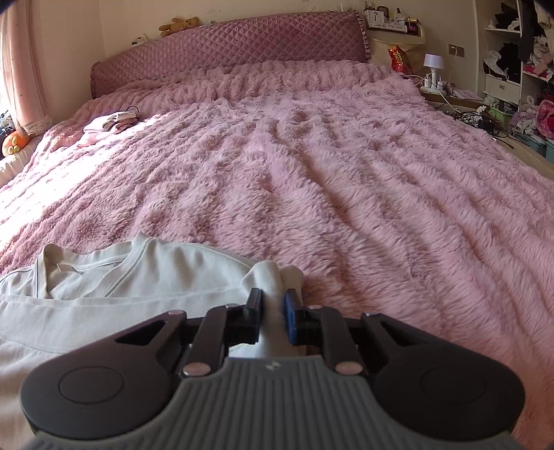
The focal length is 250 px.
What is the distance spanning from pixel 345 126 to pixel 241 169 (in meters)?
0.30

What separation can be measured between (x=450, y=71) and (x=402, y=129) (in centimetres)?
188.2

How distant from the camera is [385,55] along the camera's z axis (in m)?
1.23

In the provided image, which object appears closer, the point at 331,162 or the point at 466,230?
the point at 466,230

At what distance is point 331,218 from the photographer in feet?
0.81

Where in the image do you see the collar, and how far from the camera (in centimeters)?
(87, 267), 23.2 centimeters

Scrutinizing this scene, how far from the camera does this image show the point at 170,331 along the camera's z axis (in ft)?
0.24

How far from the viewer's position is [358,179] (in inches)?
12.28

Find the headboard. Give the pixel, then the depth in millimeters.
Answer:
[225,52], 1351 millimeters

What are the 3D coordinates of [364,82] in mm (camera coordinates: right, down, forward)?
(422, -693, 993)

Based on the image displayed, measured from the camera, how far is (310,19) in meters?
1.21

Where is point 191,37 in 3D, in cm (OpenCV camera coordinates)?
(-54.9, -132.3, 131.8)

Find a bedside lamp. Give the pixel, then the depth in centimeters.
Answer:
(435, 64), 82.5 centimeters

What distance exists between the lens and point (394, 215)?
0.811 ft

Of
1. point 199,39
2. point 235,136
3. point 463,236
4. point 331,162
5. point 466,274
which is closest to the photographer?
point 466,274

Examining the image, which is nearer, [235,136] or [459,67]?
[235,136]

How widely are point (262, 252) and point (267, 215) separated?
0.182 feet

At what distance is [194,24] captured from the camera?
1377mm

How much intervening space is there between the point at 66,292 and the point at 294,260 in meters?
0.24

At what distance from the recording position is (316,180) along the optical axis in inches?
12.97
